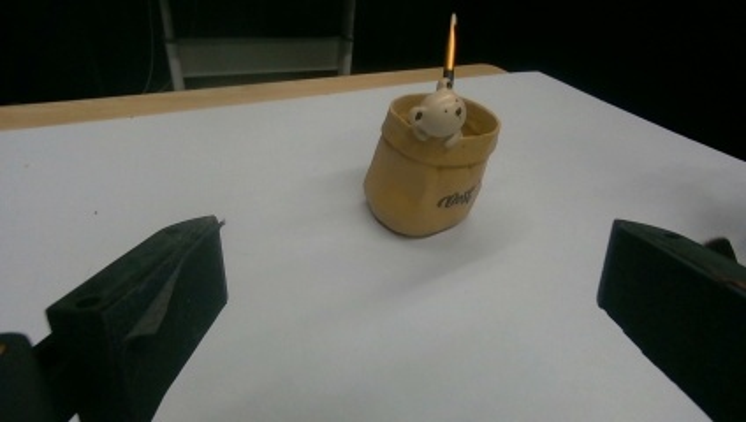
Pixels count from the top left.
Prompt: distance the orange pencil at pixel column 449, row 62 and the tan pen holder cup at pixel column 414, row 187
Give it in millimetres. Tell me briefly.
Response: Somewhere around 100 millimeters.

